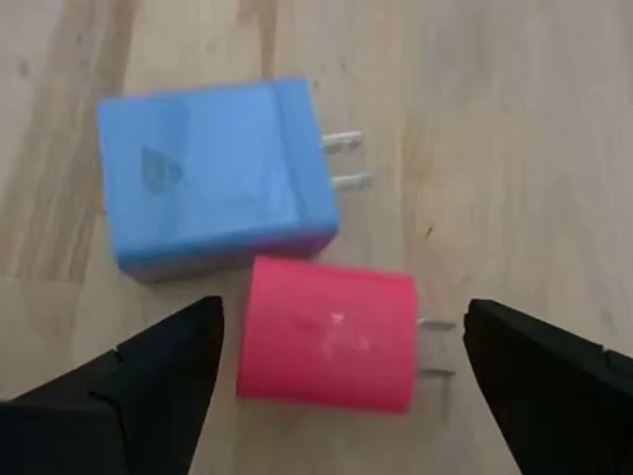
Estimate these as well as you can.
Question: Poking the light blue charger seen at (216, 174) so it moves away from the image's vertical centre line: left or right side?
Answer: right

Question: If I'm facing the camera, should I look to my right or left of the red charger seen at (329, 334) to find the light blue charger seen at (216, 174)?
Answer: right

